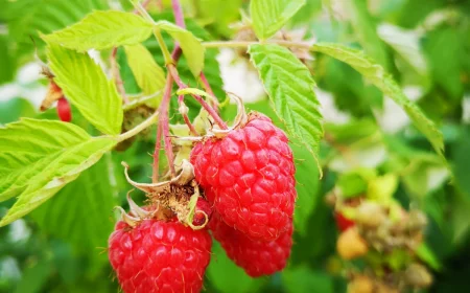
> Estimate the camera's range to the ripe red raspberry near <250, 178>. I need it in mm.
174 millimetres
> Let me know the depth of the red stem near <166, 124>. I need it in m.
0.186 metres
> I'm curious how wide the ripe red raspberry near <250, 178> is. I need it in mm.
22 millimetres
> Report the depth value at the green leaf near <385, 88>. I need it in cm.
19.5 centimetres
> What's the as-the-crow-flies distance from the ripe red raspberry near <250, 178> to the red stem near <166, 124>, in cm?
2.3 centimetres
